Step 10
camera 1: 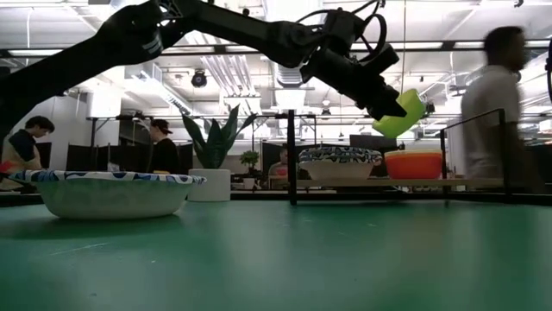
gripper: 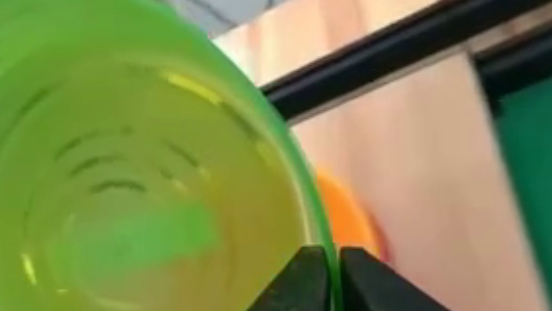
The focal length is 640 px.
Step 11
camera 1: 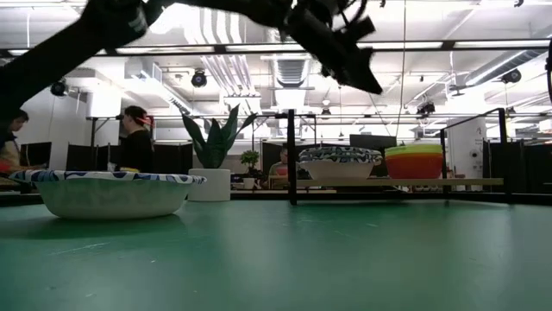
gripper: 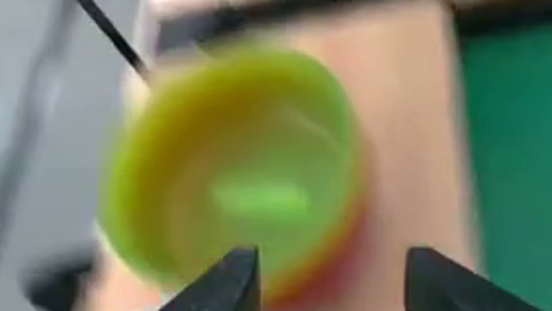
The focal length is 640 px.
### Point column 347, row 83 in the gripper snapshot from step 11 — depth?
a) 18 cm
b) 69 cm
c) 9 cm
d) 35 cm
d

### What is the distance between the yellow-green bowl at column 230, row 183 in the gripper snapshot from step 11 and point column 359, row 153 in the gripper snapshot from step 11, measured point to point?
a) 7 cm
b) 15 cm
a

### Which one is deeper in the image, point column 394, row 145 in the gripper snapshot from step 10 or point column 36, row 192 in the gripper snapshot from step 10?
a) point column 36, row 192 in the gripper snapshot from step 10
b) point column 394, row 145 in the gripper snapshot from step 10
b

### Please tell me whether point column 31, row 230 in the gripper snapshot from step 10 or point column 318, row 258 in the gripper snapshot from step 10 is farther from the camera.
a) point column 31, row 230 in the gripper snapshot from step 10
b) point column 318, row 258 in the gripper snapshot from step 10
a

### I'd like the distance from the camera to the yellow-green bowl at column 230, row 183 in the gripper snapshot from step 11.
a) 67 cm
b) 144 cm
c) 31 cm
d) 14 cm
c

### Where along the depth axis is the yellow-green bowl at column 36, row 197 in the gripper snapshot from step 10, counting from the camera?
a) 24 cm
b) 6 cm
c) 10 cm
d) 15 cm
d

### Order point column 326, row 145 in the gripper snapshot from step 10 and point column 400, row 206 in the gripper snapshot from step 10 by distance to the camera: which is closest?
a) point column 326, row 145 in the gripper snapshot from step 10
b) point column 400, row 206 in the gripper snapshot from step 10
b

